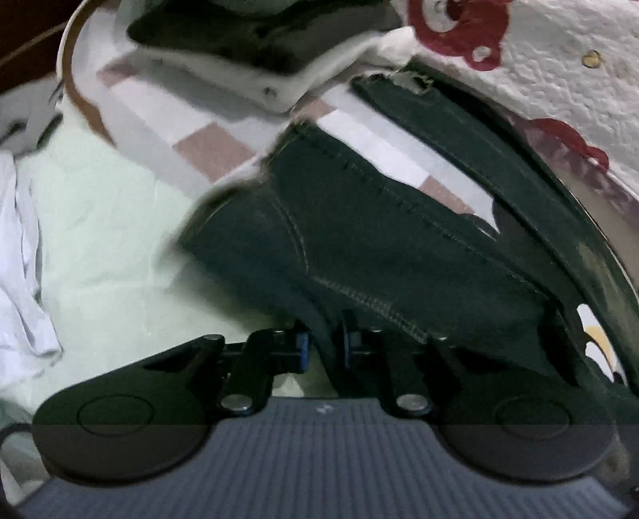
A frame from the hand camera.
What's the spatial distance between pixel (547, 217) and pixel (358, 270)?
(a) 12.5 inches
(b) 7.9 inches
(a) 12.5 inches

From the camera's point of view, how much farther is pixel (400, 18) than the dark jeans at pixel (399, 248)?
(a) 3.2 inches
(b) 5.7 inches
(b) 5.7 inches

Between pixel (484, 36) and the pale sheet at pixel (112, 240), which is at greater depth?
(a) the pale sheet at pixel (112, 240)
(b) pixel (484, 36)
(b) pixel (484, 36)

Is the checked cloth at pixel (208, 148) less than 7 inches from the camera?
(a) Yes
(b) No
(b) No

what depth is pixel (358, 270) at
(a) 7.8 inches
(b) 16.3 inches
(a) 7.8 inches

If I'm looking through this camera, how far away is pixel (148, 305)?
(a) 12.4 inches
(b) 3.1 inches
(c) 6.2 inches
(c) 6.2 inches

